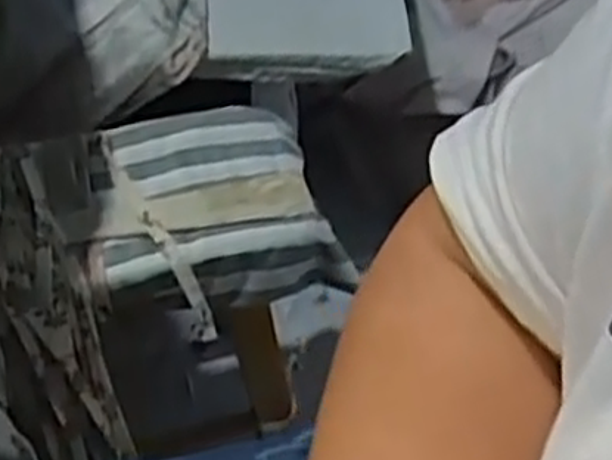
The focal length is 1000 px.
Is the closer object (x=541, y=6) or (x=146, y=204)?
(x=146, y=204)

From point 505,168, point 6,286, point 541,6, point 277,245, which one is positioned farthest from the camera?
point 541,6

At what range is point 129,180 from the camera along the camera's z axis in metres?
0.847

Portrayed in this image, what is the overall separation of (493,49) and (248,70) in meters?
0.431

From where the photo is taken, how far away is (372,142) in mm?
1497

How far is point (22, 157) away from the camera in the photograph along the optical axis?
2.783 ft

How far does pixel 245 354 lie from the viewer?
1.237 meters

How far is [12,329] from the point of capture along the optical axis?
0.759 metres

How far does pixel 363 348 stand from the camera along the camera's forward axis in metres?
0.353

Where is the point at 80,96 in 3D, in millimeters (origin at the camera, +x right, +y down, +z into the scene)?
(-229, -136, 997)

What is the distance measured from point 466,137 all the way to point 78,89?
71.7cm

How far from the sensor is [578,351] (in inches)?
12.00

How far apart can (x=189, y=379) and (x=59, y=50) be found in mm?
455

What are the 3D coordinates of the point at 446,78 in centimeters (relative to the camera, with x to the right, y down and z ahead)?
(18.0, -19.5, 130.1)

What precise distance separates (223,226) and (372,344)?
1.584ft

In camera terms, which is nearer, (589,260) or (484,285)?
(589,260)

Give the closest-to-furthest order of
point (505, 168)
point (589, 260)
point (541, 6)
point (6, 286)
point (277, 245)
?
1. point (589, 260)
2. point (505, 168)
3. point (6, 286)
4. point (277, 245)
5. point (541, 6)

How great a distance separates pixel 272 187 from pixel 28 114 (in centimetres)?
29.3

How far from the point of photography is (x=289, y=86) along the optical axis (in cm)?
110.4

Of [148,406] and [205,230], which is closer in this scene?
[205,230]

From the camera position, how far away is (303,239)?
2.739 feet

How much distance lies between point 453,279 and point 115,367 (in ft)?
3.177

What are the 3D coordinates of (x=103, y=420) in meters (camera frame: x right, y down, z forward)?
(-0.180, 0.171, 0.882)
